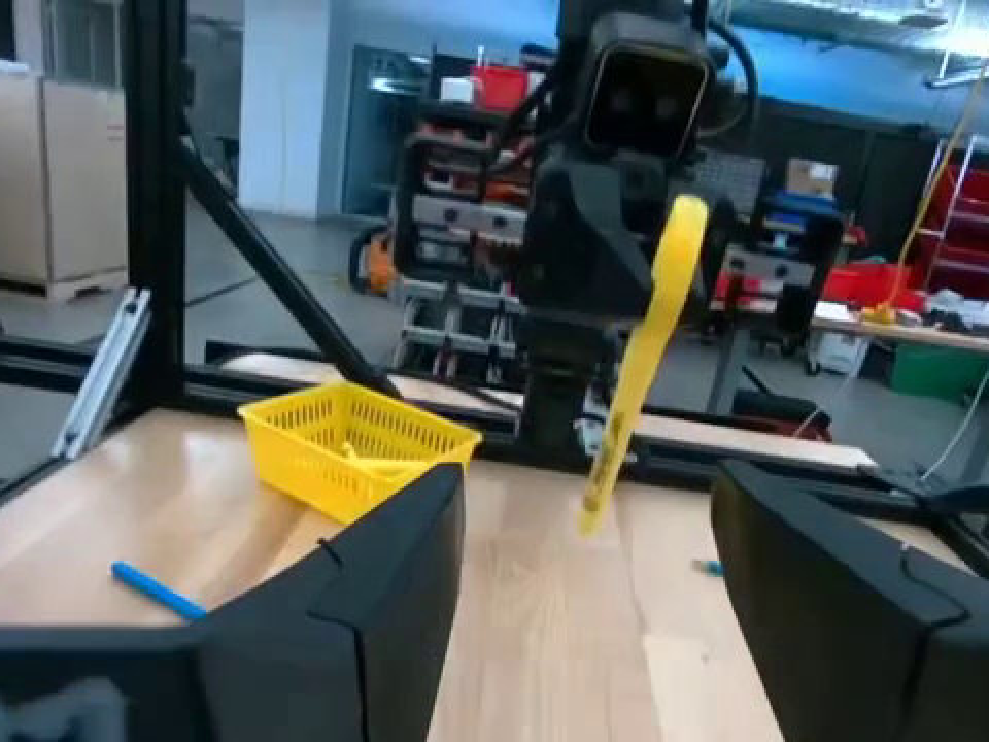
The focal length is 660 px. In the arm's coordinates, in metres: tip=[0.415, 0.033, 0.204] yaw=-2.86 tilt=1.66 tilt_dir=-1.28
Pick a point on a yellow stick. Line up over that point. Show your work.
Yellow stick: pixel (687, 227)
Where the gripper would land: below the picture
Offset right in the picture ~ 0.034 m
Offset up in the picture ~ 0.106 m
Picture right, in the arm's axes = (cos(yaw), sin(yaw)) = (cos(-2.86), sin(-2.86)) = (-0.961, -0.278)
Picture up, in the arm's axes = (-sin(yaw), cos(yaw)) = (0.278, -0.961)
Move = offset right * picture right + offset up * picture up = 0.034 * (-0.961, -0.278) + 0.106 * (0.278, -0.961) = (-0.003, -0.111) m
New position = tip + move = (0.415, 0.033) + (-0.003, -0.111) = (0.412, -0.078) m
Distance to move = sqrt((-0.003)**2 + (-0.111)**2) = 0.111 m
Lined up before the move (within 0.02 m)? 0.111 >= 0.02, so no
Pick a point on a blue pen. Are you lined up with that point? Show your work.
Blue pen: pixel (159, 594)
Where the gripper would land: below the picture
Offset right in the picture ~ -0.185 m
Offset up in the picture ~ 0.219 m
Picture right, in the arm's axes = (cos(yaw), sin(yaw)) = (cos(-2.86), sin(-2.86)) = (-0.961, -0.278)
Picture up, in the arm's axes = (-sin(yaw), cos(yaw)) = (0.278, -0.961)
Move = offset right * picture right + offset up * picture up = -0.185 * (-0.961, -0.278) + 0.219 * (0.278, -0.961) = (0.239, -0.159) m
New position = tip + move = (0.415, 0.033) + (0.239, -0.159) = (0.654, -0.126) m
Distance to move = sqrt(0.239**2 + (-0.159)**2) = 0.287 m
Lined up (within 0.02 m)? 0.287 >= 0.02, so no
